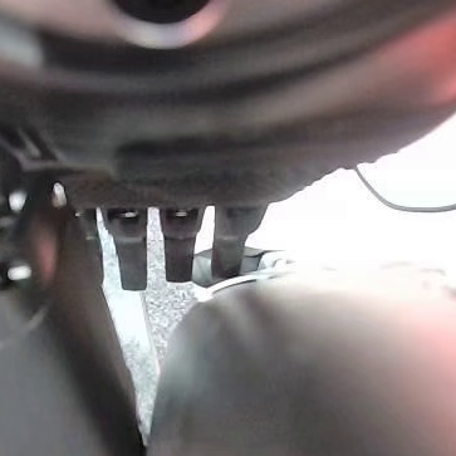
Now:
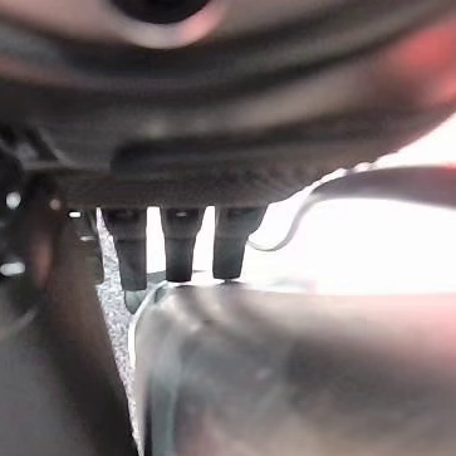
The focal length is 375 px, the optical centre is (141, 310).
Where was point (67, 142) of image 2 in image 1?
on the gripper
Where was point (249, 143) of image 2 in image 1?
on the gripper
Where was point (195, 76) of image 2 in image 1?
on the gripper
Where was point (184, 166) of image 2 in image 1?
on the gripper
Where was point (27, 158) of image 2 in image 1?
on the gripper
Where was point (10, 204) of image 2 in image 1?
on the gripper
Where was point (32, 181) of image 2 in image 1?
on the gripper
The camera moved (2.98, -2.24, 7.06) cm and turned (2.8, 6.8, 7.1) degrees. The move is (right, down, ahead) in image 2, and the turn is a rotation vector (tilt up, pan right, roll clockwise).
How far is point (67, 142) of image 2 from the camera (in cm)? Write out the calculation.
Same point in image 1: it moves with the camera, so can't triangulate
Estimated depth: about 5.2 cm
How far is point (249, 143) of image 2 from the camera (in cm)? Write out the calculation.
Same point in image 1: it moves with the camera, so can't triangulate
Estimated depth: about 5.2 cm
